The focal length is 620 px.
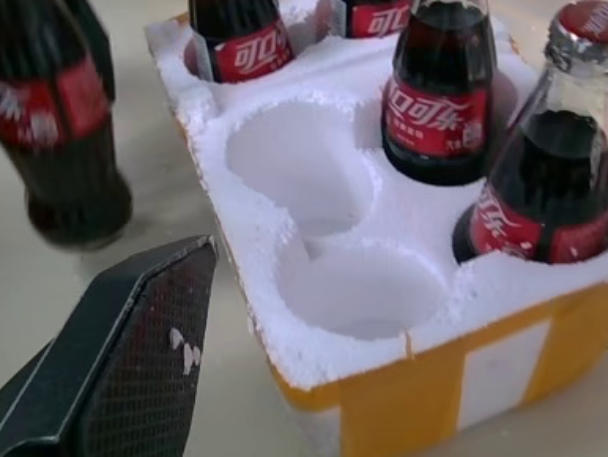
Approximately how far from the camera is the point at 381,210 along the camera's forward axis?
298 millimetres

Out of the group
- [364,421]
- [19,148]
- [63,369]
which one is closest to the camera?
[63,369]

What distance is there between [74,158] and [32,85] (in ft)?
0.138

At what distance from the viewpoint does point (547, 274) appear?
22.5 centimetres

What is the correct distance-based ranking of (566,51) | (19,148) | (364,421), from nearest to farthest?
(566,51) → (364,421) → (19,148)

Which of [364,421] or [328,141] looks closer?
[364,421]

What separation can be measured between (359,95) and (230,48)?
0.232 ft

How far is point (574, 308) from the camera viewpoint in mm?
228

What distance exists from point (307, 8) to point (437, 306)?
21.0 centimetres

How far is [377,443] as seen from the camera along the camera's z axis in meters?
0.256

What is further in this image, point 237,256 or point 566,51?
point 237,256

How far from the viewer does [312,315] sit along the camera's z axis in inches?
9.36

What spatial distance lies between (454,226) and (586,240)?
0.068 metres

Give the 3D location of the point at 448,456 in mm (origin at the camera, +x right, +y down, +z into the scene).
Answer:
(67, 105, 285)

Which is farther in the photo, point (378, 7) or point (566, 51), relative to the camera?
point (378, 7)

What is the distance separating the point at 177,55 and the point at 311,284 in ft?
0.564

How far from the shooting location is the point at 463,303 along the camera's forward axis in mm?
221

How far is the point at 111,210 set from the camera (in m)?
0.347

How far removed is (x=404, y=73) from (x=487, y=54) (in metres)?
0.038

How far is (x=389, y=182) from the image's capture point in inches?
12.16

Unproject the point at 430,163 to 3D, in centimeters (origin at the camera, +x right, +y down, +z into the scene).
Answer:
(6.2, -3.2, 29.9)

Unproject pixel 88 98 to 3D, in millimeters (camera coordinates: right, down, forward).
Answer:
(-104, -63, 306)

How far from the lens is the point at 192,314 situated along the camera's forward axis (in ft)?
0.295
